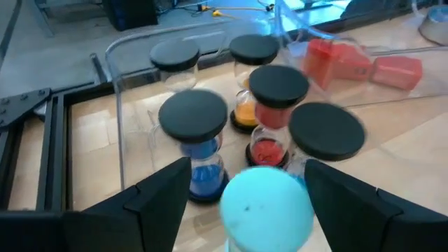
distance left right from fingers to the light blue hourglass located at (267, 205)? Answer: right 1.0 cm
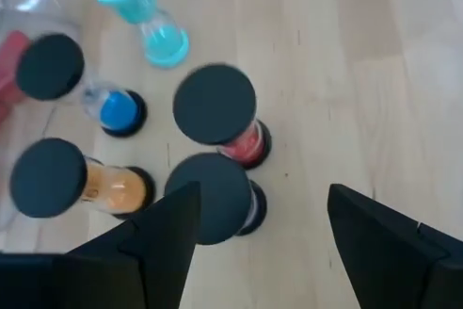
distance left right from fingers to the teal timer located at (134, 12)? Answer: left 8.4 cm
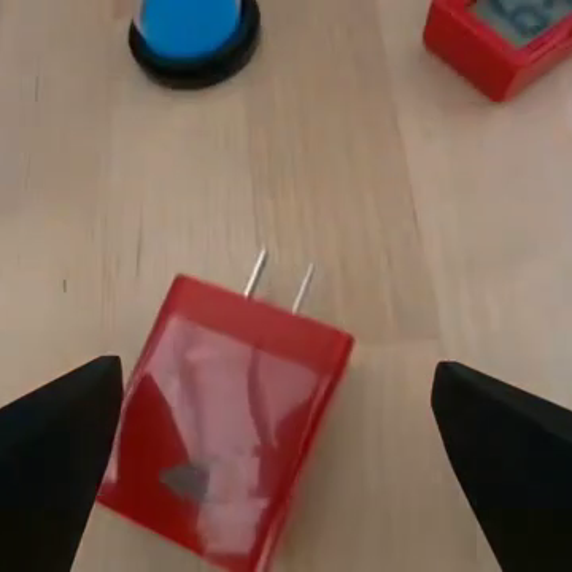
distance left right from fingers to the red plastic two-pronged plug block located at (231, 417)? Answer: left 0.9 cm
